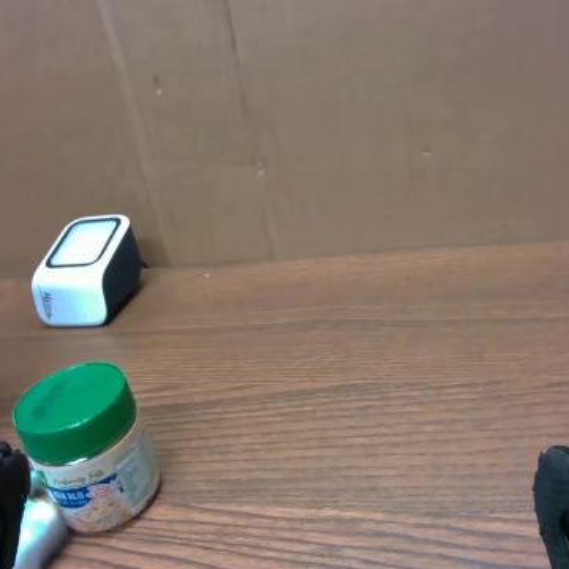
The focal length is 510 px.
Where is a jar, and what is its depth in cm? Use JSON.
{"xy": [76, 418], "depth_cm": 28.3}
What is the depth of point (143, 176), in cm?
64.5
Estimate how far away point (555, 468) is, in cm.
8.9
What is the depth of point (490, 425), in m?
0.34
